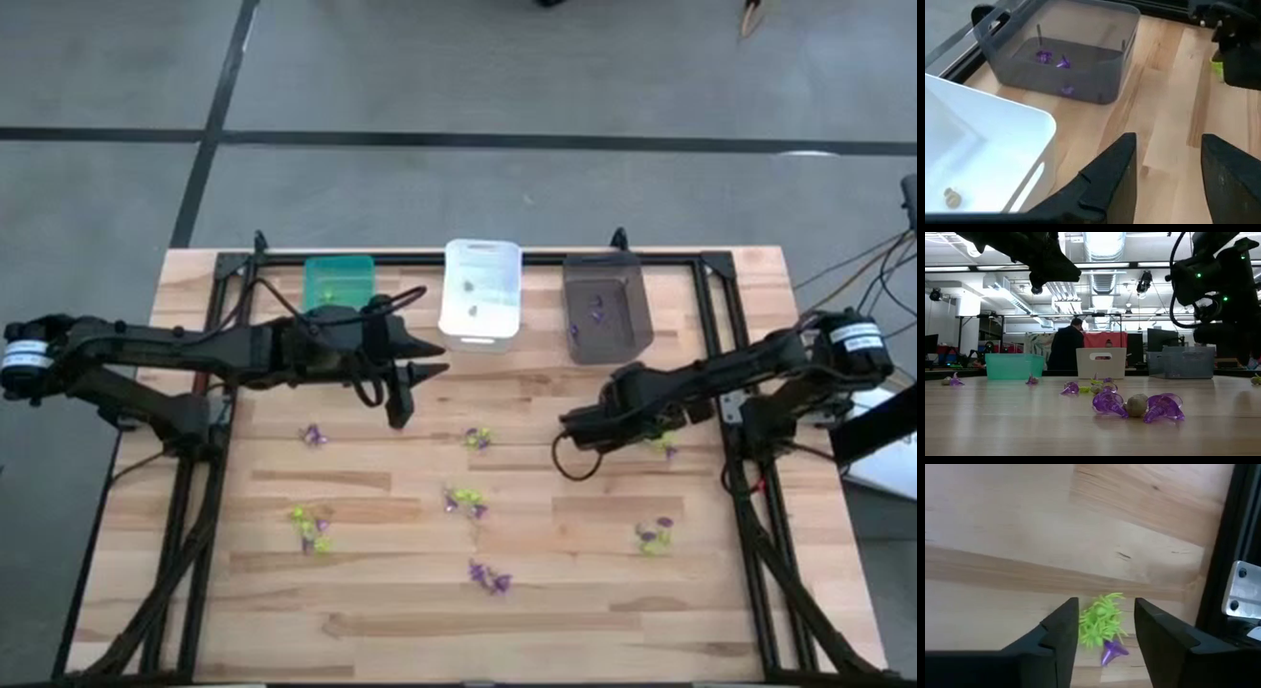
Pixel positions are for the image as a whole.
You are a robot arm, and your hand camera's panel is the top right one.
What's the approach distance from the fingertips to the white bin at <931, 153>? Reply in plain English.

The remaining forward travel before the fingers are even with the white bin at <931, 153> is 208 millimeters.

Before approaching the white bin at <931, 153>, how far must I move horizontally and vertically to be lined up? Reply in plain English.

Aiming the tool tip at the white bin at <931, 153> without moving forward requires 242 millimeters to the left and 128 millimeters down.

